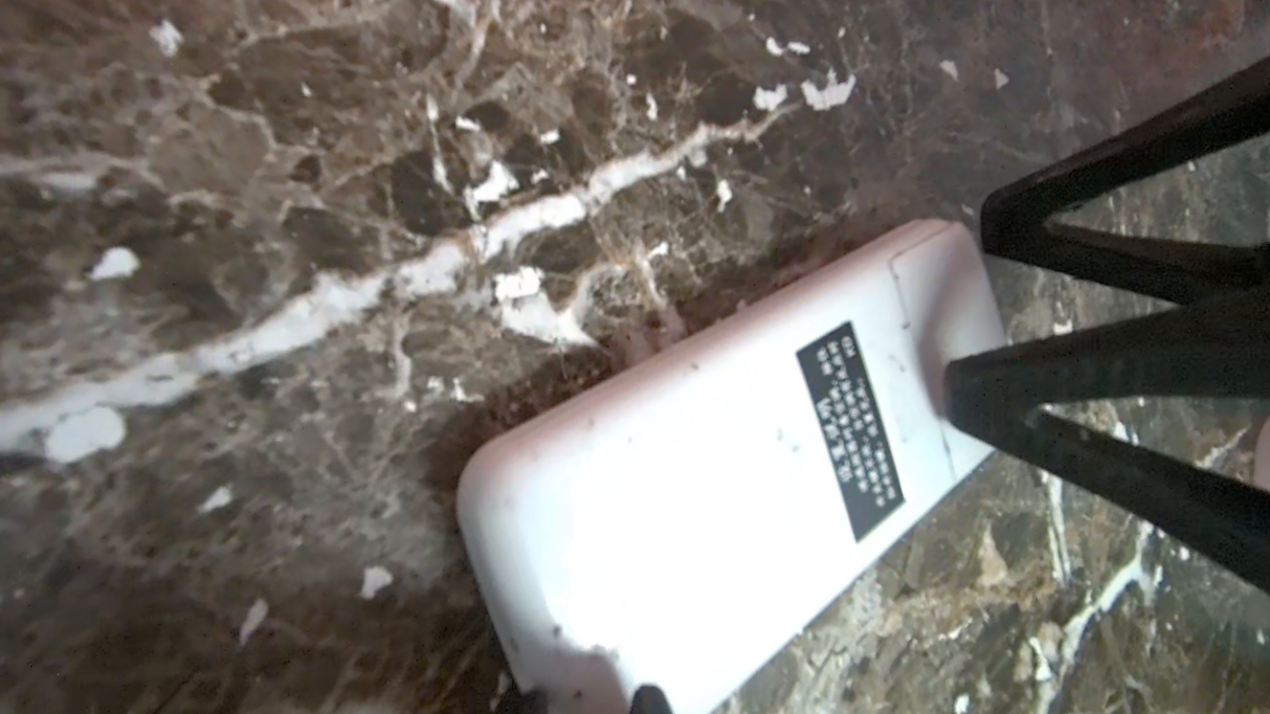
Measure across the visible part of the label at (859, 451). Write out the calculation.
Physical size ≈ 3.6 cm
Edges: (823, 336), (881, 519)
Apparent size = √((881 - 823)² + (519 - 336)²) = 192 px
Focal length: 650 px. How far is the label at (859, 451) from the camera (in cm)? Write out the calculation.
Distance = focal length · physical size / apparent size = 650 · 3.6 / 192 = 12.2 cm
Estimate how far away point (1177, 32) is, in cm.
29.0
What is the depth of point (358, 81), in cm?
10.3
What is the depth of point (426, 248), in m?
0.106
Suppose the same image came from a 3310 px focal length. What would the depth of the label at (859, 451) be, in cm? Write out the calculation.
Distance = focal length · physical size / apparent size = 3310 · 3.6 / 192 = 62.1 cm
